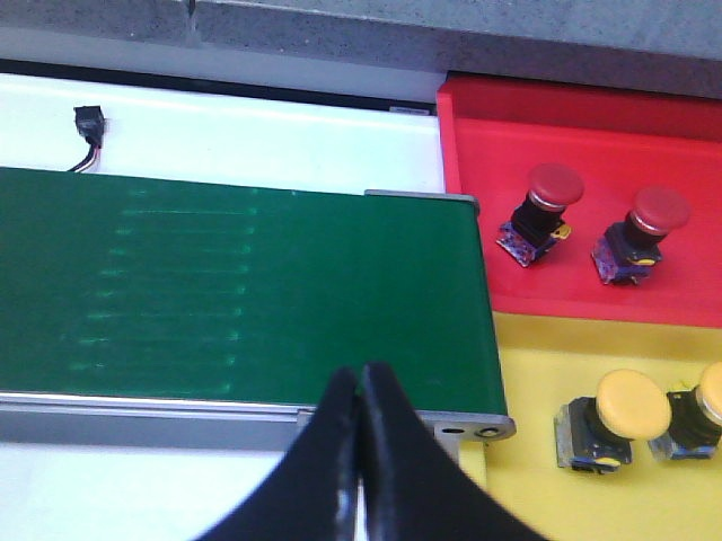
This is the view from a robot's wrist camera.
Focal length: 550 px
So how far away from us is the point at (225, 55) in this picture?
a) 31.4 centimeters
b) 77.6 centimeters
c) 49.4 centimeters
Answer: c) 49.4 centimeters
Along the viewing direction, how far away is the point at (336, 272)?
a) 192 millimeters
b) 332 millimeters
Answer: b) 332 millimeters
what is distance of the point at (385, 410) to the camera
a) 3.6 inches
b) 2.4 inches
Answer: a) 3.6 inches
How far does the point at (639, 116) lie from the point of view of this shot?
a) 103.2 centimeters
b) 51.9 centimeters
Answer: b) 51.9 centimeters
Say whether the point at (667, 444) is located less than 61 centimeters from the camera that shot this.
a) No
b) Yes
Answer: b) Yes
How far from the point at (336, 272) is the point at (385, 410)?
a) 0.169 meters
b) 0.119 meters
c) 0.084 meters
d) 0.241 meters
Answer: d) 0.241 meters
